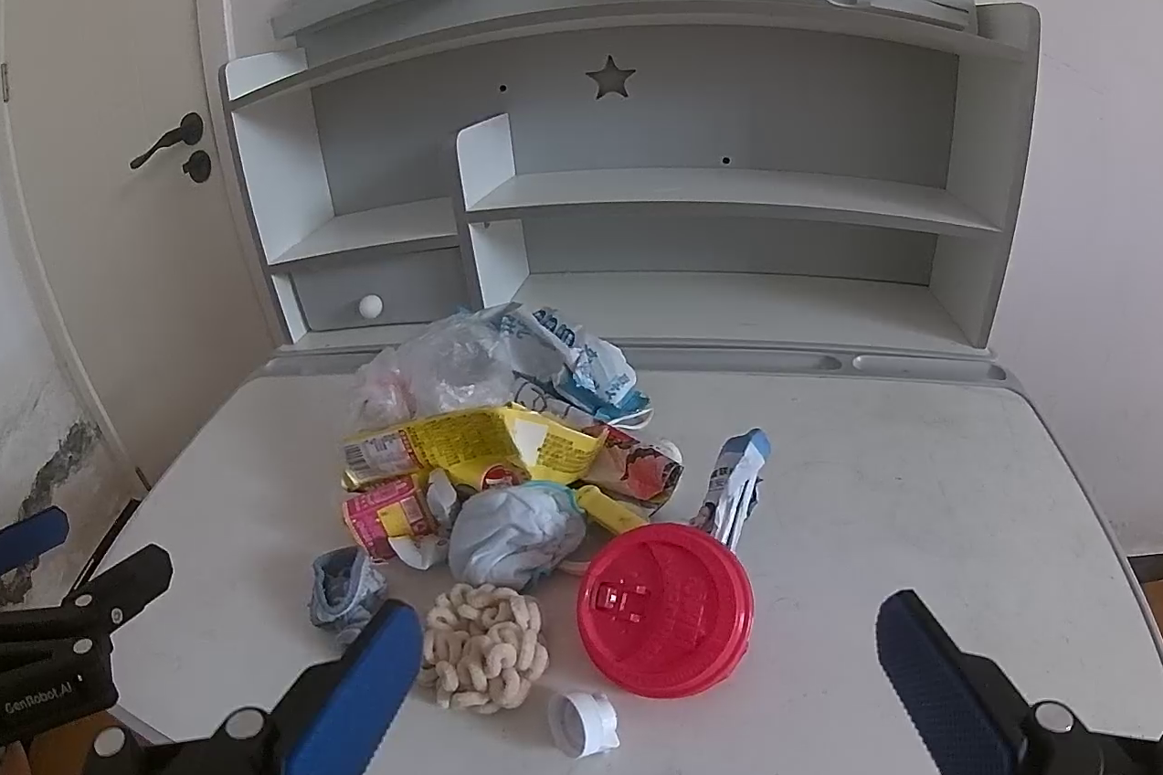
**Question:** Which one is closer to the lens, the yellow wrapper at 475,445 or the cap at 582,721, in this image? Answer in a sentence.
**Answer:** In this photo, of the yellow wrapper at 475,445 and the cap at 582,721, the one closer to the camera is the cap.

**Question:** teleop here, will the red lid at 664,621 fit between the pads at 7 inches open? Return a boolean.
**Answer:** true

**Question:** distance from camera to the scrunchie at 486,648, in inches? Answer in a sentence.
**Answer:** Relative to the camera, the scrunchie at 486,648 sits at a depth of 8.9 inches.

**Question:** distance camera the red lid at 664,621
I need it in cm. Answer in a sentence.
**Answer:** The distance between the lens and the red lid at 664,621 is 23.7 centimeters.

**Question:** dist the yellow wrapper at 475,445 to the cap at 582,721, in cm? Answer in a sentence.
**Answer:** The distance of the yellow wrapper at 475,445 from the cap at 582,721 is about 15.5 centimeters.

